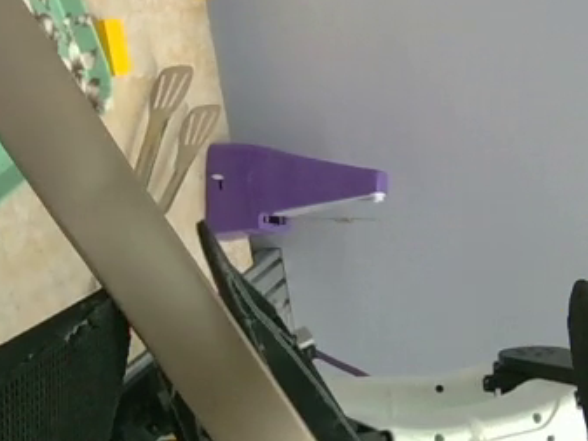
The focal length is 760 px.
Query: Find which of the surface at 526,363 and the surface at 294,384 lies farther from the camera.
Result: The surface at 526,363.
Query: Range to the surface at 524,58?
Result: 80.3 cm.
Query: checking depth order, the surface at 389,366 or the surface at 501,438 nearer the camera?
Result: The surface at 501,438.
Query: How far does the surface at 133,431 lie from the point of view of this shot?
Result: 71.1 cm.
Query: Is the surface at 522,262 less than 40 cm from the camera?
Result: No.
